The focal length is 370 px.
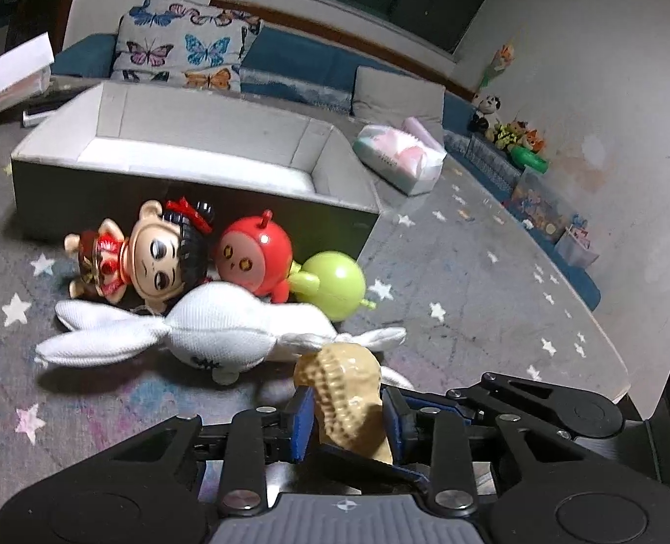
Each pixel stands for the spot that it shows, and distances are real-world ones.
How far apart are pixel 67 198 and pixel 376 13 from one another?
117.37 inches

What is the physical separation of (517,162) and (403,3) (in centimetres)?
163.3

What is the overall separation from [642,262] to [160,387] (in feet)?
7.28

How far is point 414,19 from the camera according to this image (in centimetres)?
244.6

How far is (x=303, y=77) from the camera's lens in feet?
5.98

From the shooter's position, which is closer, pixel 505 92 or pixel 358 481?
pixel 358 481

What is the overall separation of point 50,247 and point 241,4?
7.264 feet

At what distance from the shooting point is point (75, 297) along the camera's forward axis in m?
0.19

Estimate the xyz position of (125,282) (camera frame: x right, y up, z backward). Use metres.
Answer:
(-0.126, -0.004, -0.194)

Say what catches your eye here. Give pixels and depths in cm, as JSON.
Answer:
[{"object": "box", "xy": [101, 198], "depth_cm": 19.1}, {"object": "white plush", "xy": [219, 330], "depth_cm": 17.6}, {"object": "peanut toy", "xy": [346, 389], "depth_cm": 15.6}]

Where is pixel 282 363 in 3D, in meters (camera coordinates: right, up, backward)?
(-0.034, -0.059, -0.228)

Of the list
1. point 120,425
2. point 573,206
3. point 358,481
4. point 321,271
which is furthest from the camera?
point 573,206

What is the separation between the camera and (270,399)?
0.672 feet

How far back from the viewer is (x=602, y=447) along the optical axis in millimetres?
123

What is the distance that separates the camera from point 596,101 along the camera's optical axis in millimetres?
1669

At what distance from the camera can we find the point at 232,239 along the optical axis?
8.09 inches

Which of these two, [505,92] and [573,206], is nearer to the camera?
[573,206]

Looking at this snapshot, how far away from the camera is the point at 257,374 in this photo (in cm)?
21.5
